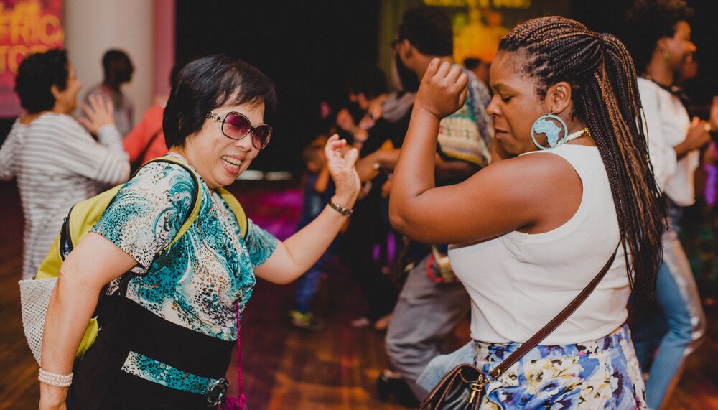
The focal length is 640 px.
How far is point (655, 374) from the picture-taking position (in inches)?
121

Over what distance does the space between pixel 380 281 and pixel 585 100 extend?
11.8 feet

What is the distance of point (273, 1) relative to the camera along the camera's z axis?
14000 mm

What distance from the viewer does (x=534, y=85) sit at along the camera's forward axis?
1.46 m

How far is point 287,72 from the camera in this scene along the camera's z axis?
47.2 ft

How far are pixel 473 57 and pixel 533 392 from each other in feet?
16.4

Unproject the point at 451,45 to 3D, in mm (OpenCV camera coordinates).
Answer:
(450, -778, 3145)

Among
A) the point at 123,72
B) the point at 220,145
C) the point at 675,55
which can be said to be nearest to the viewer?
the point at 220,145

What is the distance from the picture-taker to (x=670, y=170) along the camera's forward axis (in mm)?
2875

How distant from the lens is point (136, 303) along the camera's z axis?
59.1 inches

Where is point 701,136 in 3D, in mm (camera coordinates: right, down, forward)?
(1616, -325, 3037)

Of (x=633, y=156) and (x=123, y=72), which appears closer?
(x=633, y=156)

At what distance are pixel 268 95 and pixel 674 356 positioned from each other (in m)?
2.39

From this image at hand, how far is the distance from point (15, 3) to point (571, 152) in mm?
10044

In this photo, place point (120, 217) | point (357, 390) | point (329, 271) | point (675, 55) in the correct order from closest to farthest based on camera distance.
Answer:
point (120, 217) → point (675, 55) → point (357, 390) → point (329, 271)

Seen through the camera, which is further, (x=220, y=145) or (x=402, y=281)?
(x=402, y=281)

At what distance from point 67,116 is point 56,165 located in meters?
0.26

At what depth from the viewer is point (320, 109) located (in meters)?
5.92

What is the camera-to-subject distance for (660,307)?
3180 millimetres

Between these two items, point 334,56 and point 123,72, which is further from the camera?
point 334,56

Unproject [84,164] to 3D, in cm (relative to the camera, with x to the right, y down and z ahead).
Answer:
(-129, -19, 303)

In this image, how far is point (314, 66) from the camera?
560 inches

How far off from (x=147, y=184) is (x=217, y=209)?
0.24 m
